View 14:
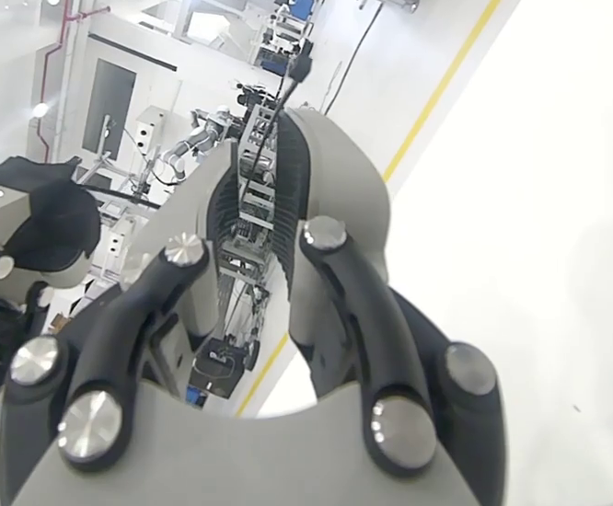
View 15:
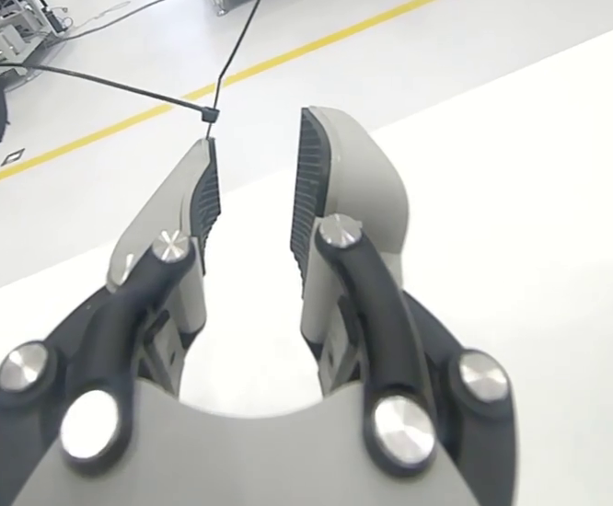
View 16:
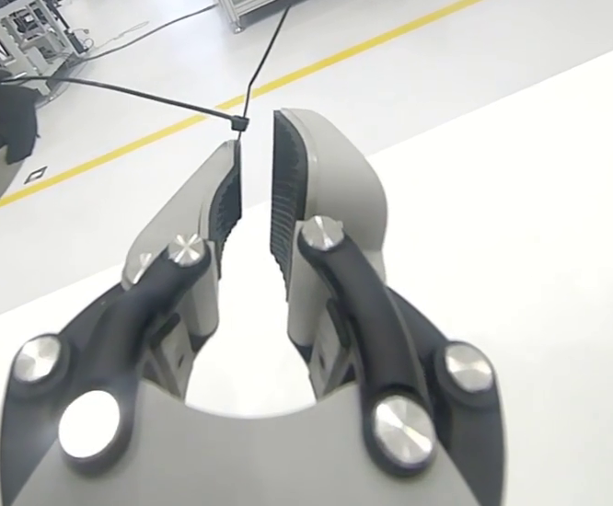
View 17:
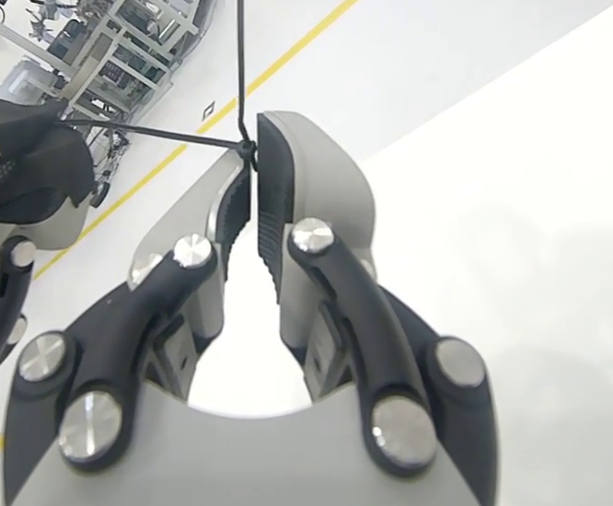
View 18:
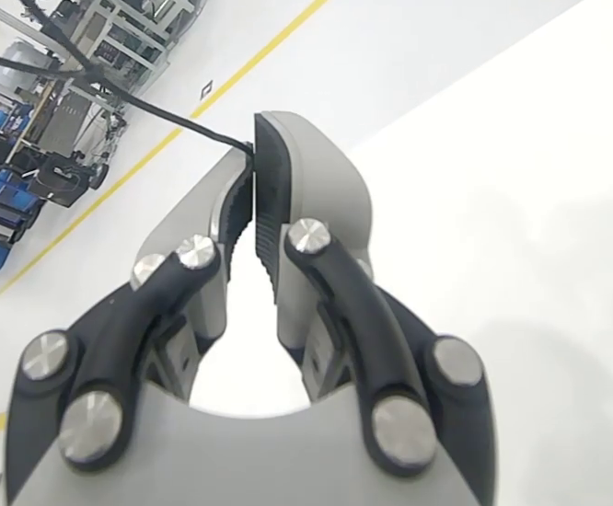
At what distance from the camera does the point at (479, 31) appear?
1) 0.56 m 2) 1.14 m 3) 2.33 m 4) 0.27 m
2) 1.14 m
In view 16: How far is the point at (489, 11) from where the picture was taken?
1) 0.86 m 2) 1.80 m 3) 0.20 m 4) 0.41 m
2) 1.80 m
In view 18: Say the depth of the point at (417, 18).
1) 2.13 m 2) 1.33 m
2) 1.33 m
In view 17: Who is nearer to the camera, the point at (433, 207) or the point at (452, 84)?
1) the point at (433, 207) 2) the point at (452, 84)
1) the point at (433, 207)
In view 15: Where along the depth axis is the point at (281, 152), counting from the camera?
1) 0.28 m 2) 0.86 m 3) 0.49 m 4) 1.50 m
4) 1.50 m
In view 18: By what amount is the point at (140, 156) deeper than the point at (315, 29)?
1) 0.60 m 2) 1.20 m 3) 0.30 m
2) 1.20 m
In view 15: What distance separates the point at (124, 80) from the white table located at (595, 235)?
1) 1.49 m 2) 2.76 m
2) 2.76 m
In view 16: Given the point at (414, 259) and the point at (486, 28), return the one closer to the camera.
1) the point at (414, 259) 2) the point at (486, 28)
1) the point at (414, 259)
